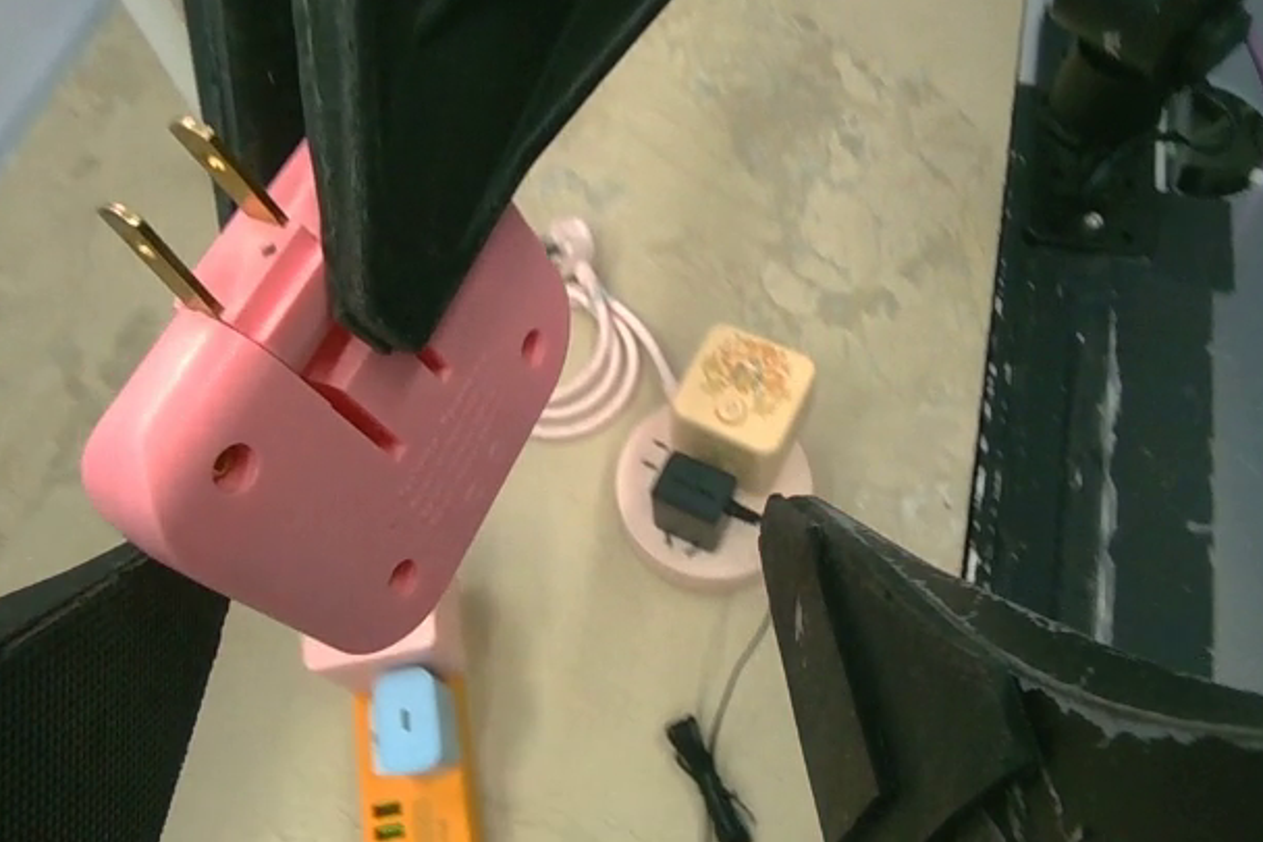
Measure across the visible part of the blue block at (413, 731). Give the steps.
True size ≈ 4.3 cm
Opposite edges: (409, 668), (417, 774)
Size in pixels = √((417 - 409)² + (774 - 668)²) = 106 px
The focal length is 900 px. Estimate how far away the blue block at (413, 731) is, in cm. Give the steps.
Distance = focal length · true size / size in pixels = 900 · 4.3 / 106 = 36.5 cm
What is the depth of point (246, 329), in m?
0.10
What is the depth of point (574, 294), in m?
0.55
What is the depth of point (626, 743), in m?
0.44
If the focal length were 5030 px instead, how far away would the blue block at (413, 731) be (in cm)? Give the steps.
Distance = focal length · true size / size in pixels = 5030 · 4.3 / 106 = 204.0 cm
